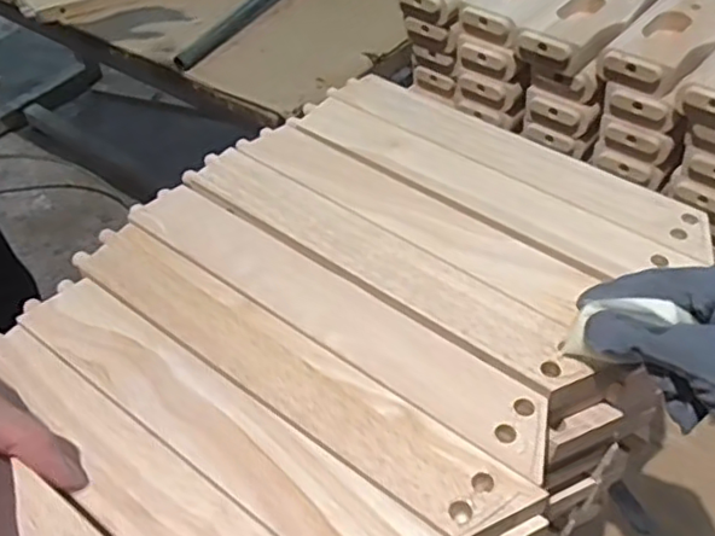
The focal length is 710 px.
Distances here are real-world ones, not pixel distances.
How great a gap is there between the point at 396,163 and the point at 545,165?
101 millimetres

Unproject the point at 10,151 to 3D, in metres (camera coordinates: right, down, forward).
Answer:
(-1.204, -0.404, 2.474)

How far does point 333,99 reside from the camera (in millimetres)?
555

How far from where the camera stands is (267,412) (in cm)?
35.6

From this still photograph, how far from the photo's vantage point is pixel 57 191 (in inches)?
89.88

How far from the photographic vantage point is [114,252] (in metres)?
0.439

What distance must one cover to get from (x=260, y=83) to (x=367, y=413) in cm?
71.3

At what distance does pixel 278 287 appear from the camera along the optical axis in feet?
1.355

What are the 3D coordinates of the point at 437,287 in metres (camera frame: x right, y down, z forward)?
(0.046, 0.011, 0.407)

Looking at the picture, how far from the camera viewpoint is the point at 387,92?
21.77 inches

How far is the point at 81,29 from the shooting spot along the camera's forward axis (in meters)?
1.119

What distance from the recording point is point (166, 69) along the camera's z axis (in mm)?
1020

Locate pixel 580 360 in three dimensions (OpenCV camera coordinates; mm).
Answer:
(115, 48, 368)

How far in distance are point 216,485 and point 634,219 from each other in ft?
0.966

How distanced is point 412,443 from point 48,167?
7.642 feet

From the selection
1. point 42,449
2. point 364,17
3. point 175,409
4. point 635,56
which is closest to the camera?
point 42,449

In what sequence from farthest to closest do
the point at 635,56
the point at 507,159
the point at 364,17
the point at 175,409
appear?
1. the point at 364,17
2. the point at 635,56
3. the point at 507,159
4. the point at 175,409

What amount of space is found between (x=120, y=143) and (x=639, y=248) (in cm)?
226.8

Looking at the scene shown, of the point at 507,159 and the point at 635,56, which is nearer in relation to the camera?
the point at 507,159

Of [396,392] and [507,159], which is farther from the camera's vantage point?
[507,159]

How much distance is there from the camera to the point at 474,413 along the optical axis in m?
0.350

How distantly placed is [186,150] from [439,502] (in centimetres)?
210.0
